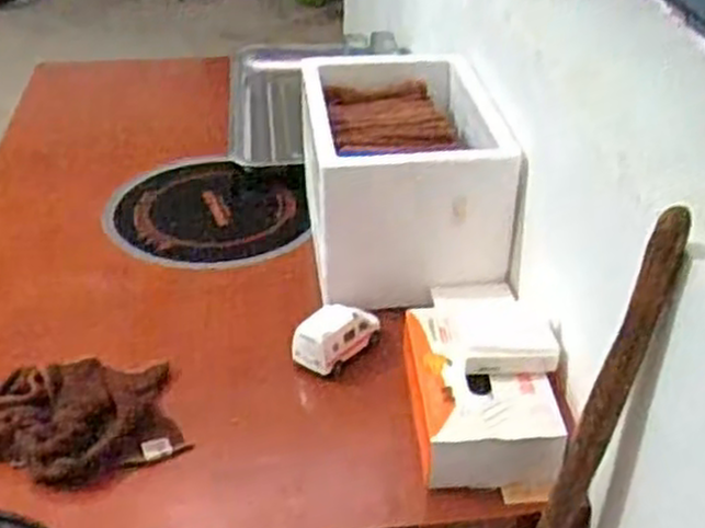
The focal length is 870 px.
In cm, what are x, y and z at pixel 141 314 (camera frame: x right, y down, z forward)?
(-25.5, 6.2, 106.5)

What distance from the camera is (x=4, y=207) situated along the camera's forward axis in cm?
124.3

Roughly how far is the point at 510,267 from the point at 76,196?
0.667m

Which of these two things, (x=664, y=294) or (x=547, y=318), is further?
(x=547, y=318)

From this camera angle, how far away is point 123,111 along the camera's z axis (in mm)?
1651

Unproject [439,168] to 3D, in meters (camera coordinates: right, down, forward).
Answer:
(0.094, -0.104, 0.941)

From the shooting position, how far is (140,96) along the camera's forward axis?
1.726 metres

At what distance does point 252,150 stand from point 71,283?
404mm

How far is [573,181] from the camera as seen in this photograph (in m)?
0.816

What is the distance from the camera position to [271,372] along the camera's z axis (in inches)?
39.93

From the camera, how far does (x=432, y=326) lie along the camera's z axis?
93.2cm

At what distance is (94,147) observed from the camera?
4.909ft

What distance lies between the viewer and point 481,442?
31.97 inches

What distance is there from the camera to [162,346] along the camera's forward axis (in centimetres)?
102.6

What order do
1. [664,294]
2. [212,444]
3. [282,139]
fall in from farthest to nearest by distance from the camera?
[282,139] → [212,444] → [664,294]

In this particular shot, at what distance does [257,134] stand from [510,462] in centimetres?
79.8

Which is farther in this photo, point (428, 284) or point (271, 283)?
point (271, 283)

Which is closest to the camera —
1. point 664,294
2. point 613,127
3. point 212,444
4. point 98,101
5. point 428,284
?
point 664,294

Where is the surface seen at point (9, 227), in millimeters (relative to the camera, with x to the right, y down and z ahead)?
(-460, -49, 1188)

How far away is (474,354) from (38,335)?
508 millimetres

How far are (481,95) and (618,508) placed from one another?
22.28 inches

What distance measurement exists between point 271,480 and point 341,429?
0.307 feet
